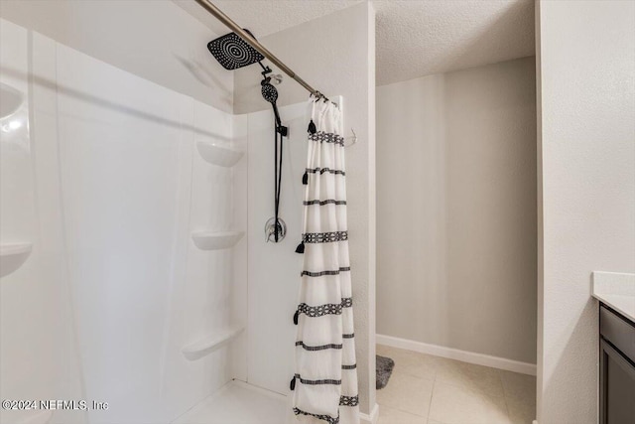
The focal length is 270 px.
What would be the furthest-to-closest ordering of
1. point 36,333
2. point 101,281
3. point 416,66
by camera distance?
point 416,66 > point 101,281 > point 36,333

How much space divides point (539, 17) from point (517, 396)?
230 cm

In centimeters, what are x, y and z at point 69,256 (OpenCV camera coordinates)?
(-105, 19, 114)

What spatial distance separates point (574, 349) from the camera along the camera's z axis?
135cm

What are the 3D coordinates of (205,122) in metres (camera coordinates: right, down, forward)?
(-0.72, -0.58, 1.74)

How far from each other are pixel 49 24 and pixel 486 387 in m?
3.20

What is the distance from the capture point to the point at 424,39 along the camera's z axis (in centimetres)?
189

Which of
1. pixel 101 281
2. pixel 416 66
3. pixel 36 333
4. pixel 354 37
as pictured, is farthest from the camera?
pixel 416 66

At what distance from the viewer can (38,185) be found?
3.48 feet

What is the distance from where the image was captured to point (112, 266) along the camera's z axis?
1.28 m

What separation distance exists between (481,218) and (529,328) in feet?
2.96

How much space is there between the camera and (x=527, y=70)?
209 centimetres

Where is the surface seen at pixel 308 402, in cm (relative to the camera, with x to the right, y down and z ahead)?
(-5, 94, 132)

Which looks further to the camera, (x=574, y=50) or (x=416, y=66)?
(x=416, y=66)

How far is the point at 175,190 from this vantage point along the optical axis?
61.2 inches

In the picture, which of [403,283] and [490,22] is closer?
[490,22]

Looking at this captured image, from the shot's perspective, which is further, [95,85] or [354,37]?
[354,37]

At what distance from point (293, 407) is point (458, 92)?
259cm

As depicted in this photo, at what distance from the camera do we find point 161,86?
1467mm

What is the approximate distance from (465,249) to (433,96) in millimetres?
1363

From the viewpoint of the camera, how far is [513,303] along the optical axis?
2.12 metres

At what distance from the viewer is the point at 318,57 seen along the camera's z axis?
170 cm

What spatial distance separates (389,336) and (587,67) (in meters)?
2.34
